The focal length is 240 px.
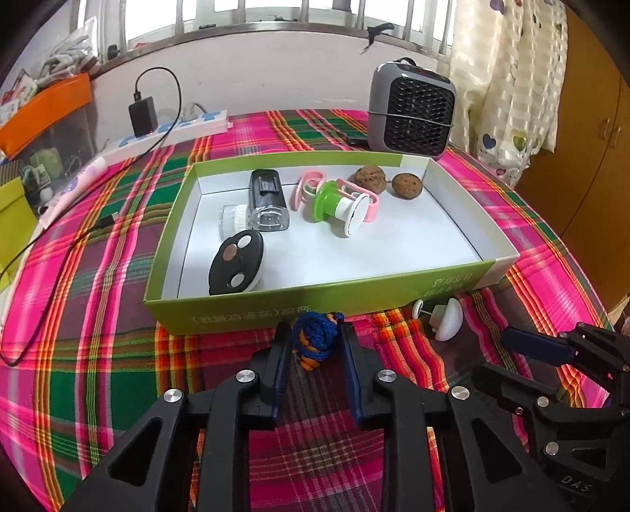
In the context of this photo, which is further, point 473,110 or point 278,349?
point 473,110

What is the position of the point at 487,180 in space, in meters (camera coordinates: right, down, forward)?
(0.275, -0.139, 0.297)

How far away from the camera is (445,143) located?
10.15 inches

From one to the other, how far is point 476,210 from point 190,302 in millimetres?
219

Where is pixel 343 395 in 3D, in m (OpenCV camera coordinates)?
(0.014, 0.063, 0.108)

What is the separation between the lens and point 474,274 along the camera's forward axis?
0.437 ft

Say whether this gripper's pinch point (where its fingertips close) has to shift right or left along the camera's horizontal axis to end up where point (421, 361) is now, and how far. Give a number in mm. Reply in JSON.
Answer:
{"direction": "right", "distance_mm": 60}

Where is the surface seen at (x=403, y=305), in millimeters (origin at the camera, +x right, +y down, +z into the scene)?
(54, 22, 139)

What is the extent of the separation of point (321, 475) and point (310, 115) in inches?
20.30

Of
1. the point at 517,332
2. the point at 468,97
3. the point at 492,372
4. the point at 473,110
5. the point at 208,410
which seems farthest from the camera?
the point at 473,110

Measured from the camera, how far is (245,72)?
38.6 centimetres

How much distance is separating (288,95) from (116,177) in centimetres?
40.9

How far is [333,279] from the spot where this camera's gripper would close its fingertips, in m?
0.04

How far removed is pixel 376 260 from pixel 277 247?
0.07 metres

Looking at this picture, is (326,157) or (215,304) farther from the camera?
(326,157)

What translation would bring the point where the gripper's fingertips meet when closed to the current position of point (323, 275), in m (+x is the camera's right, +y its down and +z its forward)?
(0.006, -0.030, 0.024)

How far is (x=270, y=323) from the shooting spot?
0.12 meters

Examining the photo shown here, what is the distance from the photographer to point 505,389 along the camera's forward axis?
82 mm

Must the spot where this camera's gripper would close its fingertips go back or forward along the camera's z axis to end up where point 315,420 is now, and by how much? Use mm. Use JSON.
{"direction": "back", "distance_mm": 31}

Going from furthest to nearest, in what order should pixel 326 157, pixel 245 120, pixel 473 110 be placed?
pixel 473 110
pixel 245 120
pixel 326 157

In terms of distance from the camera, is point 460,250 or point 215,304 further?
point 460,250

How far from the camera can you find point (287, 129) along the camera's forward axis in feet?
1.12

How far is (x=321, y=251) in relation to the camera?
167 millimetres

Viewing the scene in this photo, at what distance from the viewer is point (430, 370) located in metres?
0.12

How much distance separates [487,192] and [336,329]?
12.19 inches

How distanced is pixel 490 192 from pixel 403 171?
16.1 centimetres

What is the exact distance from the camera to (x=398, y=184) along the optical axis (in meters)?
0.21
